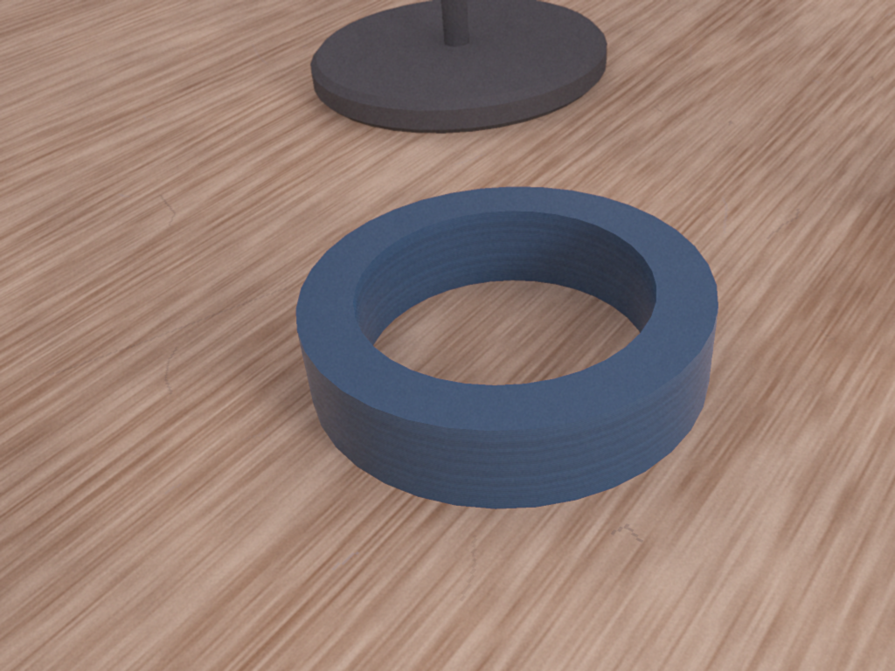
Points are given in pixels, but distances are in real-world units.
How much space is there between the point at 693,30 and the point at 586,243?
0.222 metres

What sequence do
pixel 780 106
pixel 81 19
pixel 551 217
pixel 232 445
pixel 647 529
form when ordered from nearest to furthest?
pixel 647 529 < pixel 232 445 < pixel 551 217 < pixel 780 106 < pixel 81 19

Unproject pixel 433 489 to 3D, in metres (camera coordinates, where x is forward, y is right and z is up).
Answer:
(0.205, -0.003, -0.035)

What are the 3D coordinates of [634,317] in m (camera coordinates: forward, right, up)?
(0.251, 0.052, 0.005)

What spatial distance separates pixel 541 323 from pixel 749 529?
86mm

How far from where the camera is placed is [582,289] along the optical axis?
267 mm

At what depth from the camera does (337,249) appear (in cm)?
25.1

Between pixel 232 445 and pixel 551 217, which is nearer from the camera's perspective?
pixel 232 445

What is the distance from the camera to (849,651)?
17.0cm

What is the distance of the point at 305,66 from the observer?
0.429 m

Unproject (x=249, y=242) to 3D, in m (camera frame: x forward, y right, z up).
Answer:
(0.305, -0.066, 0.031)

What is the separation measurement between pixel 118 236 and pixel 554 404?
0.619 feet

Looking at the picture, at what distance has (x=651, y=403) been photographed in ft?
0.646

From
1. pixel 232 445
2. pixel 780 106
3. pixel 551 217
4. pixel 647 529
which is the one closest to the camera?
pixel 647 529

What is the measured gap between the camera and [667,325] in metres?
0.213

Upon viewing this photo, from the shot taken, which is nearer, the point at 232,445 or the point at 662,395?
the point at 662,395

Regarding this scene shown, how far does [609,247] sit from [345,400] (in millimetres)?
90

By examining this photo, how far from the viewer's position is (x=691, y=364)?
203 millimetres

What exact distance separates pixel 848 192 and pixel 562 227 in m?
0.109

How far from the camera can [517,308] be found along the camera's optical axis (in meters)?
0.263

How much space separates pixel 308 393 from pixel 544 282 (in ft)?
0.260

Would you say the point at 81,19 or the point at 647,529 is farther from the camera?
the point at 81,19

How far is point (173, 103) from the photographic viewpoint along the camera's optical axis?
40.6 centimetres
